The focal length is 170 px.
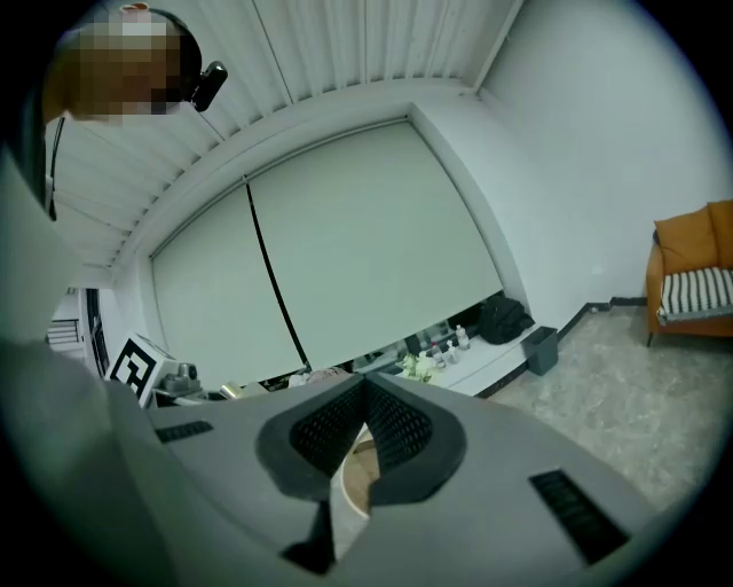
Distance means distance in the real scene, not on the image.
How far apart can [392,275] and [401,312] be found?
0.286 m

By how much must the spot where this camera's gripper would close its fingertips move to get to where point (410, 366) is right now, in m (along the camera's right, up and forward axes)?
(0.196, -0.275, 0.579)

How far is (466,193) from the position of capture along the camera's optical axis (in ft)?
4.121

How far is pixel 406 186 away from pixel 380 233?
0.491 meters

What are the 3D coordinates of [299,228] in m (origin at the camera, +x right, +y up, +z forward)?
(-0.542, 0.493, 1.318)

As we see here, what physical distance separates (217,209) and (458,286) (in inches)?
93.38

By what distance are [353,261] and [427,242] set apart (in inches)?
23.88

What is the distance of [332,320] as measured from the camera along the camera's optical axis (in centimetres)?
128.5

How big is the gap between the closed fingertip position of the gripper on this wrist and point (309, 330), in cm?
128.2

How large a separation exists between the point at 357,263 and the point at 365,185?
67.9 cm

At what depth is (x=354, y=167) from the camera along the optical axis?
4.376 ft

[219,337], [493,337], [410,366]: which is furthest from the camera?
[219,337]

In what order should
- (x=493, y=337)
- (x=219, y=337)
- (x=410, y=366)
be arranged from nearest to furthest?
1. (x=410, y=366)
2. (x=493, y=337)
3. (x=219, y=337)

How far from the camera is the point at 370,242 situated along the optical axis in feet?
4.276

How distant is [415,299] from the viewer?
128.1cm

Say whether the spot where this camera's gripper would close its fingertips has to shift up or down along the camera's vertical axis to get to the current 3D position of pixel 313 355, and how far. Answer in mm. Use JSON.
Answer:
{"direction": "down", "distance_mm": 472}

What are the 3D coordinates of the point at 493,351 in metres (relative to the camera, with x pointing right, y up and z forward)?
(0.935, -0.459, 1.065)

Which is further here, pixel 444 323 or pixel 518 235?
pixel 444 323

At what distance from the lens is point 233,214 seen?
1325mm

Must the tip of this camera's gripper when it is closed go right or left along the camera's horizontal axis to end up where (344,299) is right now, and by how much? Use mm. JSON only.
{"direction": "left", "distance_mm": 157}

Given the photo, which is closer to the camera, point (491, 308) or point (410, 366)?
point (410, 366)

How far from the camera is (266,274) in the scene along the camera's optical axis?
1308 millimetres

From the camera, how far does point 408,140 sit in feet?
4.412

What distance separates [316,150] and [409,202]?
1019 mm

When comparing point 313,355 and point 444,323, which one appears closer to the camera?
point 313,355

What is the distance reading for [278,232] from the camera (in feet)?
4.332

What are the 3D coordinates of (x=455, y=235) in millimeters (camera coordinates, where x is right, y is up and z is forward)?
(735, 441, 1298)
